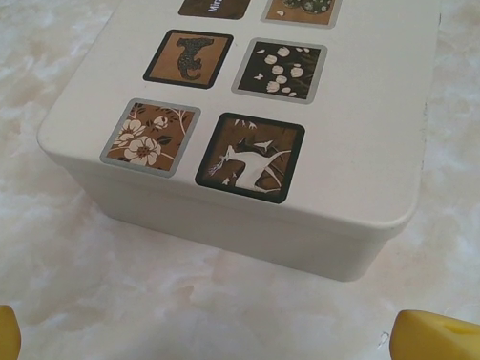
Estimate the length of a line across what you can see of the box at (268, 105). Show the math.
Actual span ~ 17.3 cm
Edges: (71, 82), (422, 123)
Span in pixels = sqrt((422 - 71)**2 + (123 - 82)**2) = 353 px
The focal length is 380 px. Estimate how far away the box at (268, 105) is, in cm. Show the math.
Depth = focal length * actual span / span in pixels = 380 * 17.3 / 353 = 18.6 cm
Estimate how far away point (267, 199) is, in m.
0.151
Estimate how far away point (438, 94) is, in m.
0.258
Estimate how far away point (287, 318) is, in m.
0.206
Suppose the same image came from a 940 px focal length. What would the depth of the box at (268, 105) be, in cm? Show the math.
Depth = focal length * actual span / span in pixels = 940 * 17.3 / 353 = 46.1 cm
